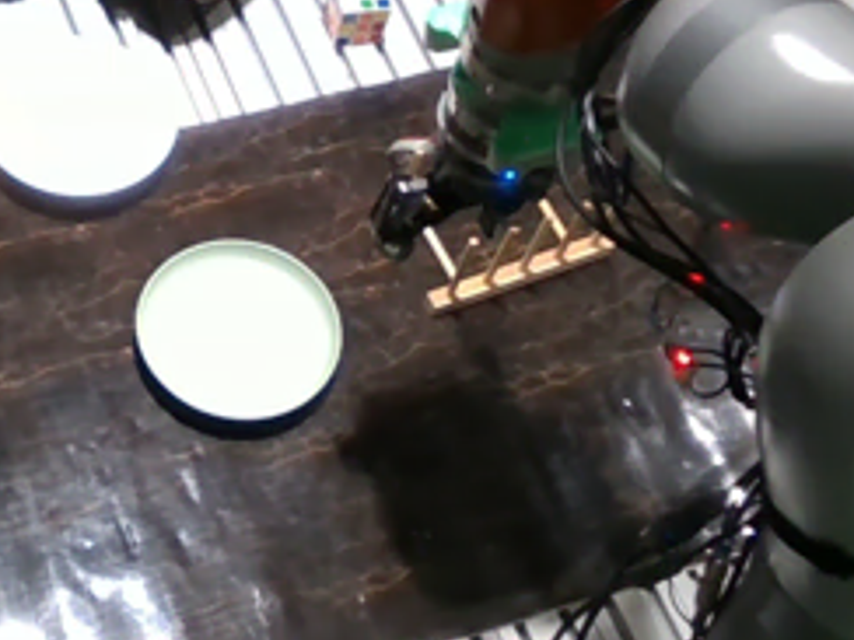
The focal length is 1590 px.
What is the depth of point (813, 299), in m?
0.723
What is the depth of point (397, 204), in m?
1.237
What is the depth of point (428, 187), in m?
1.236
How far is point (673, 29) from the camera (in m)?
0.863
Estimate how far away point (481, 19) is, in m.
1.058
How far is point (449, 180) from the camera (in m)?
1.218
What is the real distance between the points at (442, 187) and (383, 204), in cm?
5.2
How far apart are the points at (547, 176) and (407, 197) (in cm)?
12.8
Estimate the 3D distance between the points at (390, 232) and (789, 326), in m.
0.557
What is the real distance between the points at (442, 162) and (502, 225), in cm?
13.2
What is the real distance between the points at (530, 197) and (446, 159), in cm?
12.8
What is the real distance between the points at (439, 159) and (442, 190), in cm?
2.7
